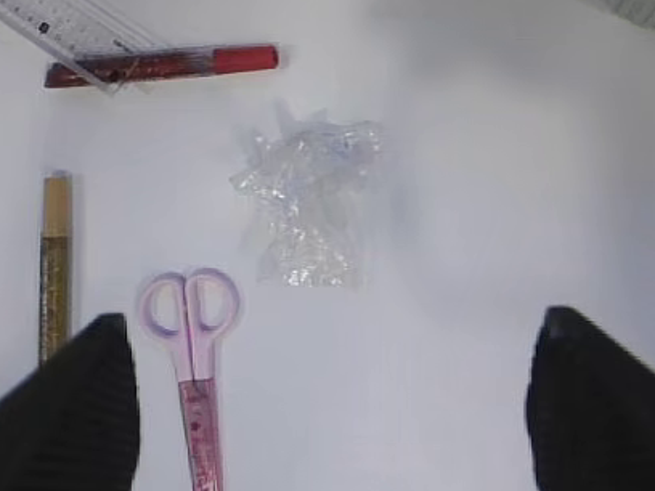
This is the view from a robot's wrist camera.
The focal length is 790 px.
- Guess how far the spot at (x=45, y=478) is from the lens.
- ~8.9 cm.
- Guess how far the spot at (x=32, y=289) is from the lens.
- ~44.4 cm.
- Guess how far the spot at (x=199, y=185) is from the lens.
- ~42.1 cm.
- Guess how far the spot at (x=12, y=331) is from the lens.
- ~44.7 cm.
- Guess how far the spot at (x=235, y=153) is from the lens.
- ~41.6 cm.
